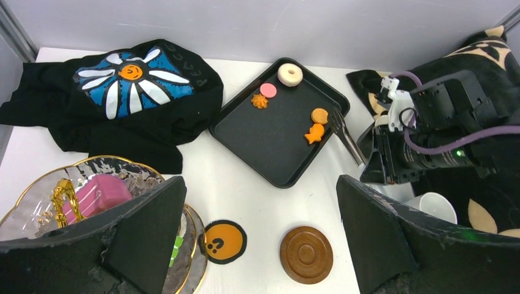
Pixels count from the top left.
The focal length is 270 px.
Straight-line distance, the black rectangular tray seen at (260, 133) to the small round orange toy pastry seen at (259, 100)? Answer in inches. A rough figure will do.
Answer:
4 inches.
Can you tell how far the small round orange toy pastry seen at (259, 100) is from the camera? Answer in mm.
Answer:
672 millimeters.
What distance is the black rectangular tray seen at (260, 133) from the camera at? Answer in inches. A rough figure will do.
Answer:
25 inches.
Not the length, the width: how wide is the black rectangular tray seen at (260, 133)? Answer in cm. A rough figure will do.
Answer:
24 centimeters.
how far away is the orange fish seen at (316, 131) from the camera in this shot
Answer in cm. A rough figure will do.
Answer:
67 centimeters.
